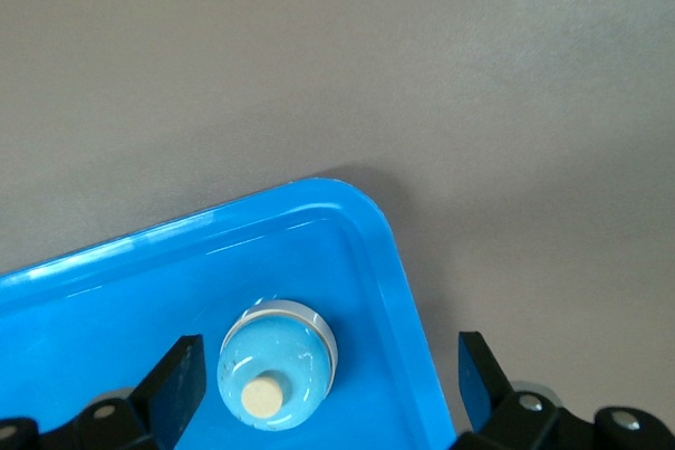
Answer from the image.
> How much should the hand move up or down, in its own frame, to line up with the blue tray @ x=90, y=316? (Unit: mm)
down by 27
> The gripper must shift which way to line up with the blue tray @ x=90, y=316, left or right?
left
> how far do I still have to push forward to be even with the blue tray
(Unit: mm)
84
